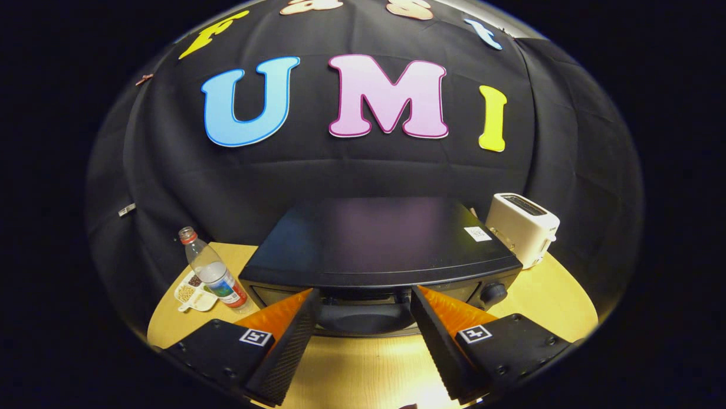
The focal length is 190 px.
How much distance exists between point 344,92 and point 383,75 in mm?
134

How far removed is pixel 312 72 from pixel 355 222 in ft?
1.72

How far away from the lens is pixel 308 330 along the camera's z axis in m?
0.10

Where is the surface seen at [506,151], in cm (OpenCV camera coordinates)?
(59.8, -25.4, 59.6)

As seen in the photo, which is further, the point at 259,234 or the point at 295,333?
the point at 259,234

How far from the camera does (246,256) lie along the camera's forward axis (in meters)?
0.50

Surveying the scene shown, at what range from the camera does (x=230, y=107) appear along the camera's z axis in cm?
41.4

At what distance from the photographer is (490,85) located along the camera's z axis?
0.46 metres

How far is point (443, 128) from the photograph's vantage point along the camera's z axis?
53.1 cm

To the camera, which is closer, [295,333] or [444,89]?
[295,333]

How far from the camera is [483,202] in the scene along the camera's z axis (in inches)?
27.03

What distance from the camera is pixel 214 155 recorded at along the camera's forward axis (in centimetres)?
48.6

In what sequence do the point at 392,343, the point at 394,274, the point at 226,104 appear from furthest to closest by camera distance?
the point at 226,104
the point at 392,343
the point at 394,274

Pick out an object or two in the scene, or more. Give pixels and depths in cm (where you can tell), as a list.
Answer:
- black toaster oven (380,241): 21.7 cm
- white pop-up toaster (523,226): 35.4 cm
- dark curved handle (363,318): 13.0 cm
- clear water bottle (214,272)
- wooden table (363,373)
- control knob (493,293): 14.9 cm

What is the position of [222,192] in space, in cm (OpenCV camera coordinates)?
(-51.0, -5.2, 54.8)

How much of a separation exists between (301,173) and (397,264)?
0.48 meters

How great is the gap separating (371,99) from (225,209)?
662 mm

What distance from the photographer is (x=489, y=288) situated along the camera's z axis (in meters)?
0.16
